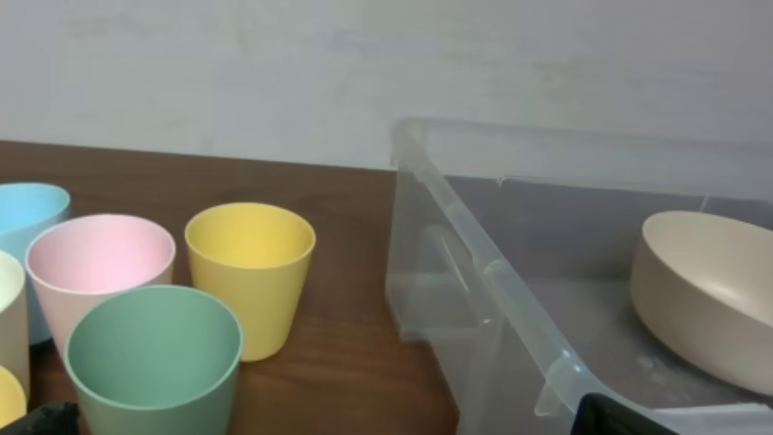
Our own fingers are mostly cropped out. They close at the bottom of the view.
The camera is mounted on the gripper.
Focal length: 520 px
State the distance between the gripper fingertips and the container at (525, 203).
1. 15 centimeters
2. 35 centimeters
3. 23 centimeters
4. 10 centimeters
2
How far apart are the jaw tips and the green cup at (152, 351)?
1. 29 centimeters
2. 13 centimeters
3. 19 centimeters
3
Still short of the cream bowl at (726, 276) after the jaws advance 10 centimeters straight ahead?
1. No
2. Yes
2
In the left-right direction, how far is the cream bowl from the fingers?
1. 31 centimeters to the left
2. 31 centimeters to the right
2
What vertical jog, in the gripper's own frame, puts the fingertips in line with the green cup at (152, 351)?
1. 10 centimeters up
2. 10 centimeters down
2
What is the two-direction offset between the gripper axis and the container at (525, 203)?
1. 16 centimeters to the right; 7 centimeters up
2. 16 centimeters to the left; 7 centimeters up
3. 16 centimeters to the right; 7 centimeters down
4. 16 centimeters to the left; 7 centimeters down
3
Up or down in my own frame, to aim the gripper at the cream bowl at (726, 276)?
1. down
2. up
1
